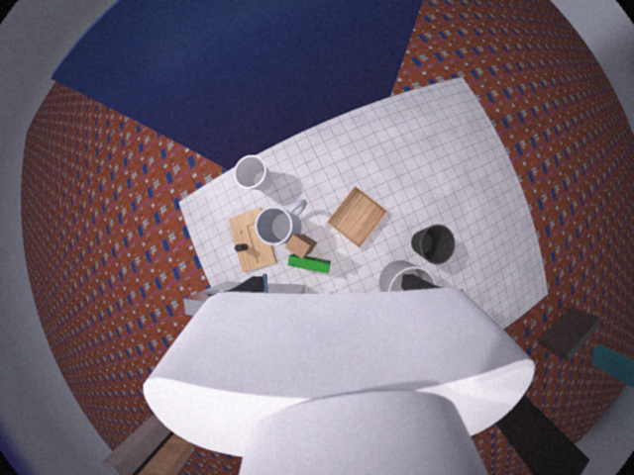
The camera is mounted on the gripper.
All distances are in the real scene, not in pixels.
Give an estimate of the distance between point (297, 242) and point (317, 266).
Approx. 9.0cm
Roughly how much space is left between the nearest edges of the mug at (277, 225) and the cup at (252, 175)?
Approx. 5.1cm
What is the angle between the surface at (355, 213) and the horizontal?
Approx. 0°
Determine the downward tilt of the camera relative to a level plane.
Approx. 84°
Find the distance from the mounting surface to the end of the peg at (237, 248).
Approx. 3.8cm
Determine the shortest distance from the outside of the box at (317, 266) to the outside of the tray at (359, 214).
Approx. 5.6cm
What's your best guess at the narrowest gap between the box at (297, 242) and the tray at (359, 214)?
Approx. 4.4cm
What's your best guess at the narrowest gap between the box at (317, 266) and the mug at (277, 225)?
Approx. 2.5cm
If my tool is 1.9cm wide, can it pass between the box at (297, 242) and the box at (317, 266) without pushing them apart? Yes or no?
No
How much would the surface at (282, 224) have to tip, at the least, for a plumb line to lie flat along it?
Approx. 90°
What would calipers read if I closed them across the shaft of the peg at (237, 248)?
Approx. 1.6cm
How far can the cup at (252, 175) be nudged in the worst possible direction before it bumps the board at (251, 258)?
Approx. 3.6cm
